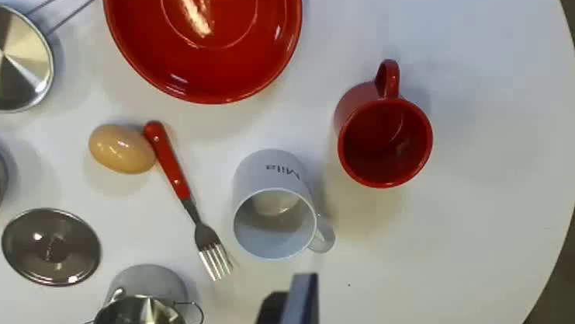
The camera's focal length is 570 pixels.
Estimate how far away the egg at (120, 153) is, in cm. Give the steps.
Actual size ~ 4.3 cm
Opposite edges: (117, 171), (127, 127)
Apparent size = sqrt((127 - 117)**2 + (171 - 127)**2) = 45 px
Distance = focal length * actual size / apparent size = 570 * 4.3 / 45 = 54.5 cm
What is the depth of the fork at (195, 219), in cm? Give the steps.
Actual size ~ 18.9 cm
Opposite edges: (147, 123), (224, 276)
Apparent size = sqrt((224 - 147)**2 + (276 - 123)**2) = 171 px
Distance = focal length * actual size / apparent size = 570 * 18.9 / 171 = 63.0 cm
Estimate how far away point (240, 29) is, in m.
0.537
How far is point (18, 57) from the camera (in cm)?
50.6
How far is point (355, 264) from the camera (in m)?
0.692
